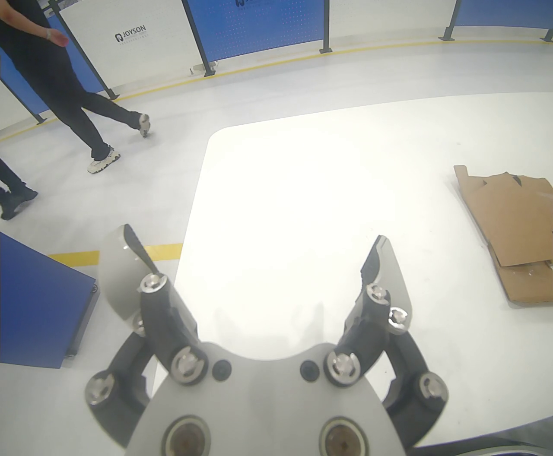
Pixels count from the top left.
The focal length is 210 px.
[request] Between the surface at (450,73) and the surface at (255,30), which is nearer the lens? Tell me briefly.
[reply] The surface at (450,73) is closer.
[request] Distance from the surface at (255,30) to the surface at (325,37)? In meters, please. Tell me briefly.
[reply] Roughly 0.84 m.
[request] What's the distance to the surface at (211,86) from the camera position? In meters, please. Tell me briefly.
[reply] Approximately 2.47 m.
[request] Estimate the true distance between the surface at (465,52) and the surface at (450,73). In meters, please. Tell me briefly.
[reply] Roughly 0.67 m in a straight line.
